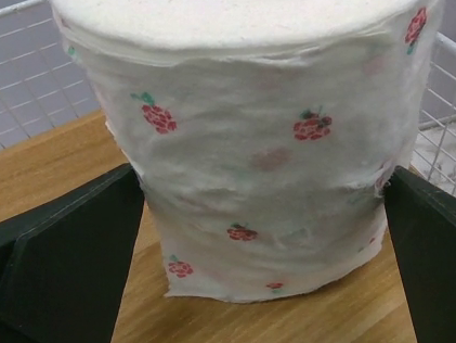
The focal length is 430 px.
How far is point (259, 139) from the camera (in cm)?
9.8
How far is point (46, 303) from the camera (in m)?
0.09
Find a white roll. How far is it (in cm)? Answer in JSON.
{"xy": [248, 15], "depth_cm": 8.4}
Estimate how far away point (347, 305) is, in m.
0.16
